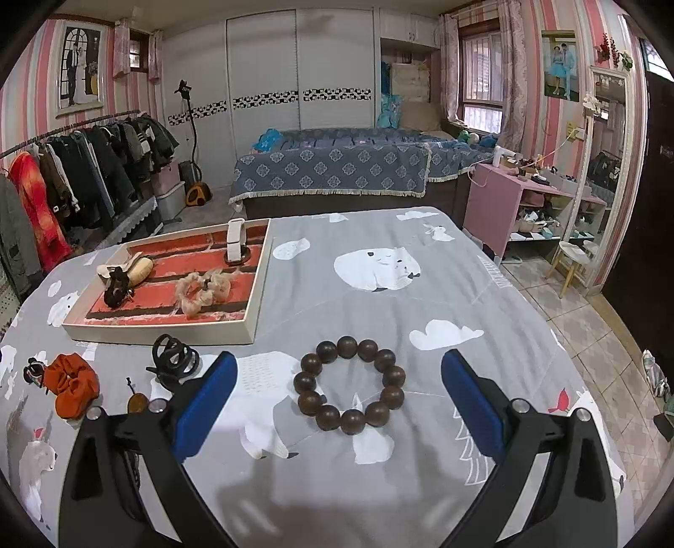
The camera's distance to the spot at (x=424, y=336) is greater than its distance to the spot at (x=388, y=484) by 0.4 feet.
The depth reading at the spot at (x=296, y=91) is 8.8 feet.
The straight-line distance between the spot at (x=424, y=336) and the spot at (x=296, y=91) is 11.5 feet.
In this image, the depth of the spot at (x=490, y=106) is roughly 7.0 feet.
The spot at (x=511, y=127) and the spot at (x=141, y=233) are 11.5 feet apart.
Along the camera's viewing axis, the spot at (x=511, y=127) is 5.4 feet out.
